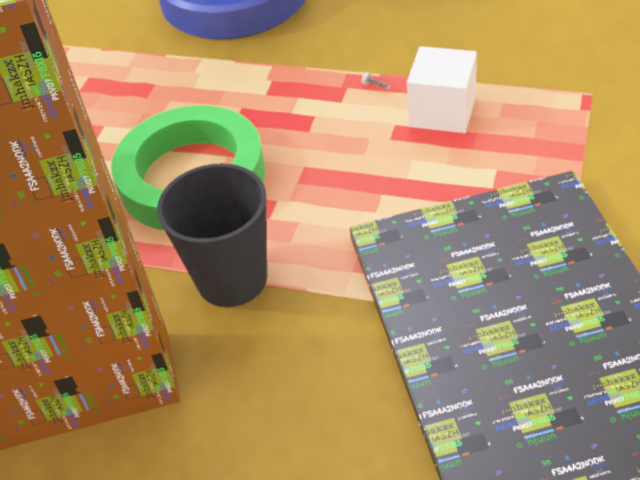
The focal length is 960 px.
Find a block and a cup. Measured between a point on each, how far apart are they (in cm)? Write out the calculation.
Block: pixel (442, 89), depth ≈ 69.9 cm
Cup: pixel (217, 214), depth ≈ 64.0 cm
Gap across the image ≈ 18.3 cm
Depth gap = 69.9 - 64.0 = 5.9 cm
Total distance = √(gap across the image² + depth gap²) = √(18.3² + 5.9²) = 19.2 cm
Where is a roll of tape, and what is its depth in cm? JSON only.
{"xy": [172, 137], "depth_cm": 73.9}
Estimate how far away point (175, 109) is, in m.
0.741
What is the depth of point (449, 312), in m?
0.598
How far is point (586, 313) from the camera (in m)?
0.587
